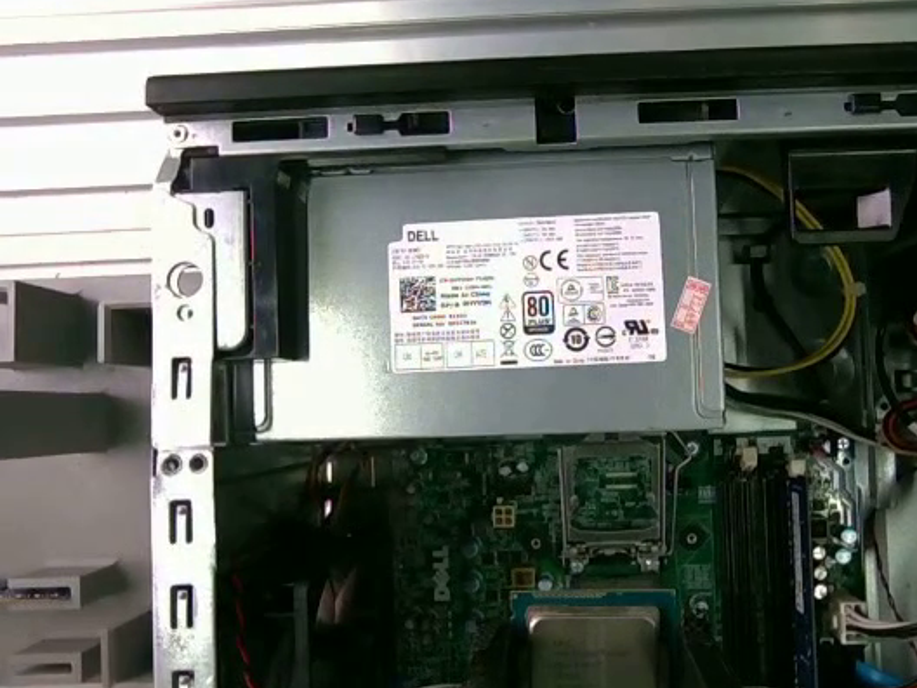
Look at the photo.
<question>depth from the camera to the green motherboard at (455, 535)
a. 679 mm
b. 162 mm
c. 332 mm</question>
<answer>c. 332 mm</answer>
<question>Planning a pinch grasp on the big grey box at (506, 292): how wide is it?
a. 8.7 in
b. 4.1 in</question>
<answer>b. 4.1 in</answer>
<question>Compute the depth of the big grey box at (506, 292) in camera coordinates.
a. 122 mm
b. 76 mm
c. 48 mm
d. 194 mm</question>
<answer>d. 194 mm</answer>
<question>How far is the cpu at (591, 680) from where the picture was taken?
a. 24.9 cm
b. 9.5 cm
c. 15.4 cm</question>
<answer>c. 15.4 cm</answer>
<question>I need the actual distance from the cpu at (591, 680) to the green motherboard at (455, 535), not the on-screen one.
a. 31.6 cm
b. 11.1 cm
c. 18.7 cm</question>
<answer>c. 18.7 cm</answer>
